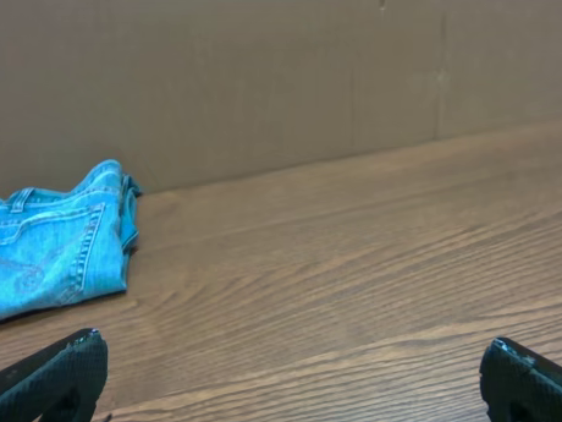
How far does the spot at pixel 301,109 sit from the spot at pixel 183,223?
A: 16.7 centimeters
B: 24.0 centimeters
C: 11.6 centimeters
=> B
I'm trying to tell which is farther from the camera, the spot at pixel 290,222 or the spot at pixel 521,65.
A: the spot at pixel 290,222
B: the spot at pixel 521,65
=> B
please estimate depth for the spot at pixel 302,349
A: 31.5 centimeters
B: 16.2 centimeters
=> A
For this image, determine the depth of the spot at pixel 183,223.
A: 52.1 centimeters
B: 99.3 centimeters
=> A
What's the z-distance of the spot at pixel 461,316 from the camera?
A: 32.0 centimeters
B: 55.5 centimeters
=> A
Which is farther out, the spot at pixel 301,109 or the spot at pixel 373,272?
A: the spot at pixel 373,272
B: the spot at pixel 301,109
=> B
